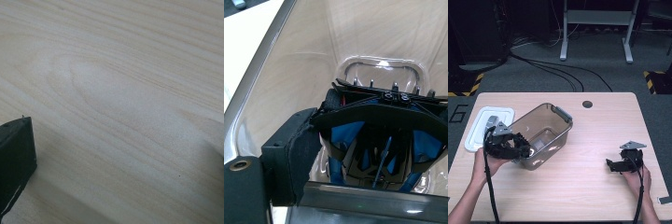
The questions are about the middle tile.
Prompt: Estimate the distance between the camera and the spot at [281, 65]. Measure in mm. Just the number.
Response: 312

Prompt: I need the actual distance from the spot at [337, 32] to the spot at [281, 65], not the on-screen one. Measure in mm. Just the number.
Response: 107

Prompt: what is distance of the spot at [266, 48] to the camera
Measure in mm. Just the number.
Response: 129

